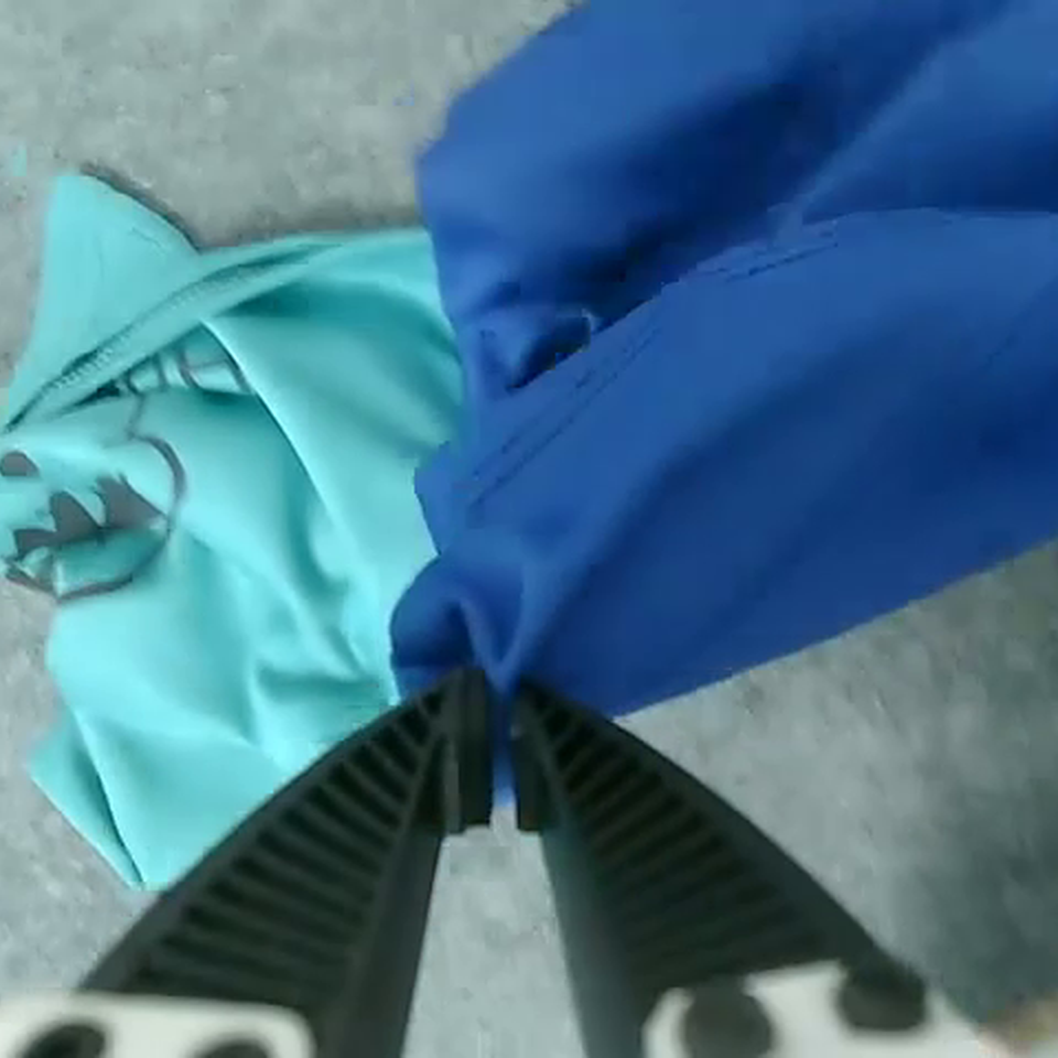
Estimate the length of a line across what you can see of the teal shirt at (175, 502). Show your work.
Physical size ≈ 16.6 cm
Endpoints: (110, 860), (221, 251)
Size in pixels = √((221 − 110)² + (860 − 251)²) = 619 px
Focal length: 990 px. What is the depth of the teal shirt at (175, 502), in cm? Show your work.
Depth = focal length × physical size ÷ size in pixels = 990 × 16.6 ÷ 619 = 26.5 cm
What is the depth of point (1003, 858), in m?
0.25
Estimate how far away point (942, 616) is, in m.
0.25
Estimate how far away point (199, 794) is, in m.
0.27
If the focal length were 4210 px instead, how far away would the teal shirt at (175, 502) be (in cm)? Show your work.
Depth = focal length × physical size ÷ size in pixels = 4210 × 16.6 ÷ 619 = 112.9 cm
